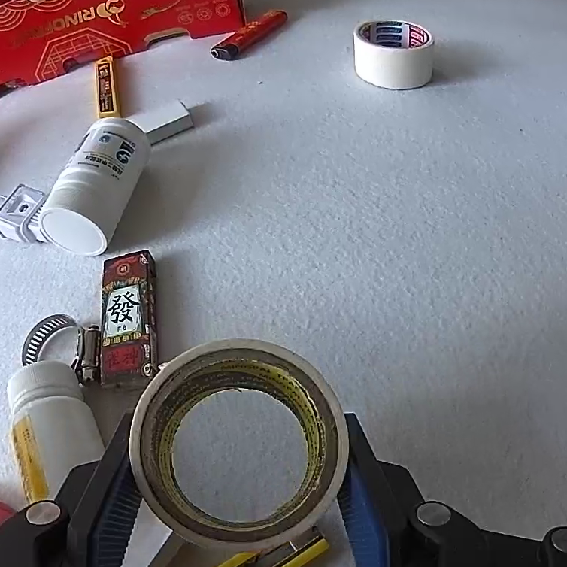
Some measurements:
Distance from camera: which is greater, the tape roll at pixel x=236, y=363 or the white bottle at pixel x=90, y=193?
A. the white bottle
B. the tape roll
A. the white bottle

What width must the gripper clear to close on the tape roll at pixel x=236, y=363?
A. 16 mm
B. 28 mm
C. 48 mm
C. 48 mm

